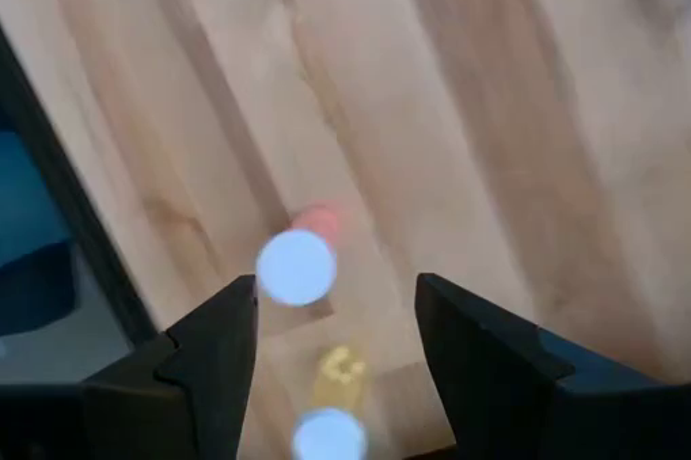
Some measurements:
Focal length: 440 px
what depth is the white cap at (297,257) at
(in metres) about 0.153m
State the lateral offset of the white cap at (297,257) with respect to the gripper tips. (in metres) 0.012m to the left
